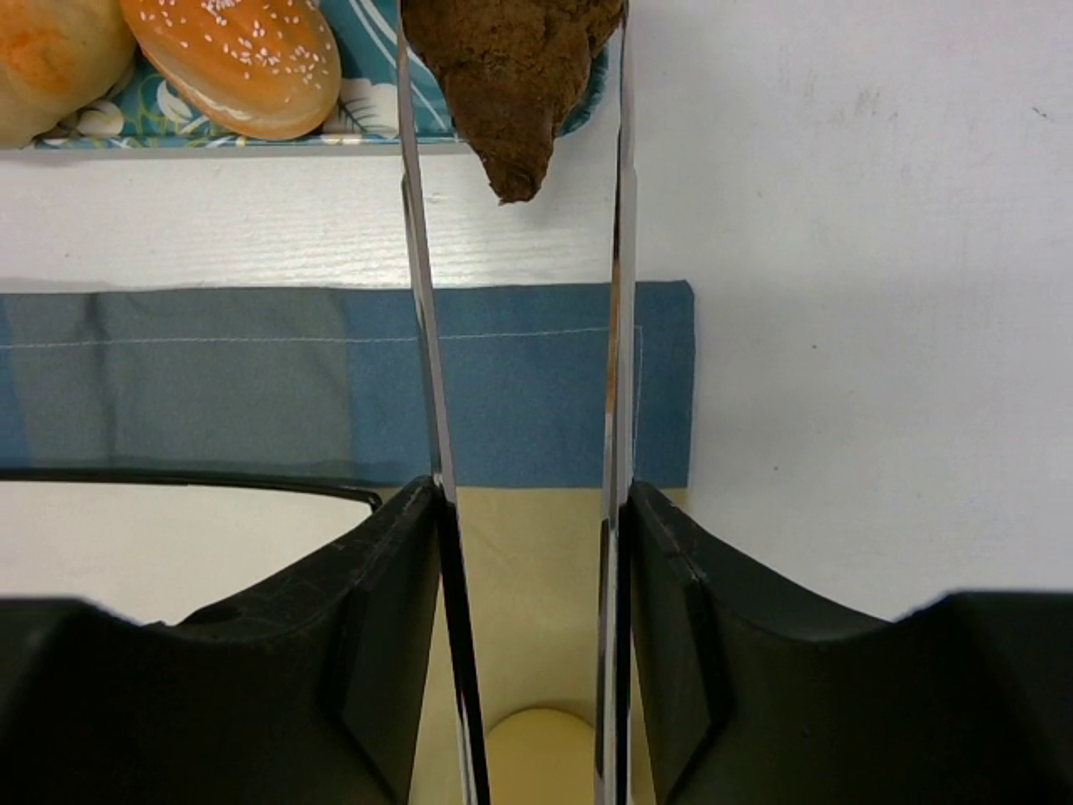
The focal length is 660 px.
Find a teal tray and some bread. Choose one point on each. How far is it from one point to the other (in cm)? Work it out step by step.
Teal tray: at (143, 113), depth ≈ 25.5 cm
Bread: at (255, 62), depth ≈ 21.1 cm
Offset in the image plane ≈ 6.2 cm
Depth offset = 25.5 - 21.1 = 4.4 cm
Distance = √(offset in the image plane² + depth offset²) = √(6.2² + 4.4²) = 7.6 cm
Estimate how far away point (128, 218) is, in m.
0.264
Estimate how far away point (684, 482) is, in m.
0.265
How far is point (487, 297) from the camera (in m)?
0.261
